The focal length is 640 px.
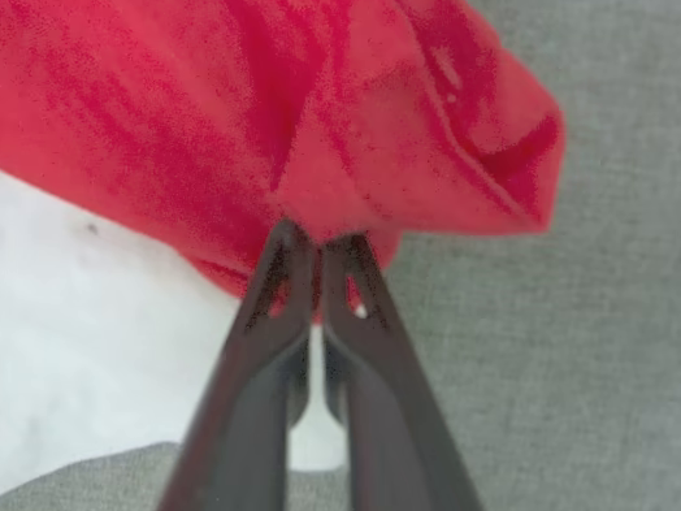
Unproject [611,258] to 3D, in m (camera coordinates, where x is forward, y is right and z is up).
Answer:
(0.151, 0.062, 0.000)

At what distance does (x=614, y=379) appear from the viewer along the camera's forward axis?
162mm

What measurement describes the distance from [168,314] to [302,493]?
65 millimetres

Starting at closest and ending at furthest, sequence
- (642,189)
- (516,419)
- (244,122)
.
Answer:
(244,122)
(642,189)
(516,419)

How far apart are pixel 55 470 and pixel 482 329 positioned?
117 mm

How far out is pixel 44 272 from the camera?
140 millimetres

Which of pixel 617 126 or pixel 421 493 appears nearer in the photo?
pixel 421 493

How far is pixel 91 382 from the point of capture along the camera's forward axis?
0.154 m

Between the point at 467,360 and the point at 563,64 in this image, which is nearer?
the point at 563,64

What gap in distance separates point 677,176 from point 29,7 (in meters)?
0.142

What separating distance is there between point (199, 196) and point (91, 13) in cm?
4.2

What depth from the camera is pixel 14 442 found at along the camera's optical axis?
0.531 ft

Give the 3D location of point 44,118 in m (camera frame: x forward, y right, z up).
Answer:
(0.124, -0.060, 0.027)

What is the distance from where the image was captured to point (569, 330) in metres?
0.157

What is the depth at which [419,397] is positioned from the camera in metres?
0.075

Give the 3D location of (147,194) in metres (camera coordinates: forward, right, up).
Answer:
(0.129, -0.040, 0.013)

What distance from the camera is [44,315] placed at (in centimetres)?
14.5

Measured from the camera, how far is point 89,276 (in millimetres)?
140

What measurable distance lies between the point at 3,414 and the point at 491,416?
0.400 ft

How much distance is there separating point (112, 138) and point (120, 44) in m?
0.019

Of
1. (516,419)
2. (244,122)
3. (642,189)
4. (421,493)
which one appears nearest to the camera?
(421,493)

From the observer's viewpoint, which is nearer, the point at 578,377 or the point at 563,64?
the point at 563,64

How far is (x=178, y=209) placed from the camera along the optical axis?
130 millimetres
